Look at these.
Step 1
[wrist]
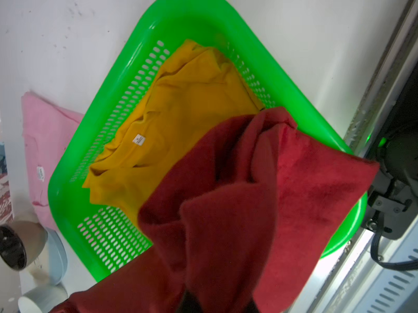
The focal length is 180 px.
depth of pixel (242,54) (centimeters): 15.6
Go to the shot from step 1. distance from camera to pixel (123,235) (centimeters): 31.1
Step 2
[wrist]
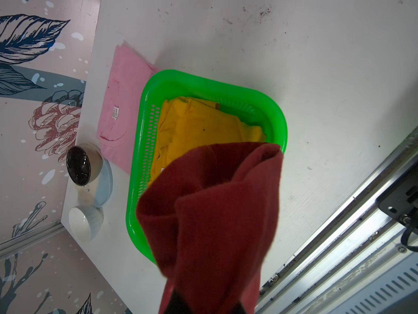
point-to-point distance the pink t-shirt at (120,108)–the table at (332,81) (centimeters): 48.8
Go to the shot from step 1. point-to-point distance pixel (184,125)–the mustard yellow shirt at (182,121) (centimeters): 0.6
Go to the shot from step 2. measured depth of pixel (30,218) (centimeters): 67.8
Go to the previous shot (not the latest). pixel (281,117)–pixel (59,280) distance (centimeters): 70.8
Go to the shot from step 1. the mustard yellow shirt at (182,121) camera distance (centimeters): 25.3
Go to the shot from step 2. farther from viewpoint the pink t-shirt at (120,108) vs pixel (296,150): pink t-shirt at (120,108)
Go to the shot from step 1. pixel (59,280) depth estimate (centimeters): 51.6
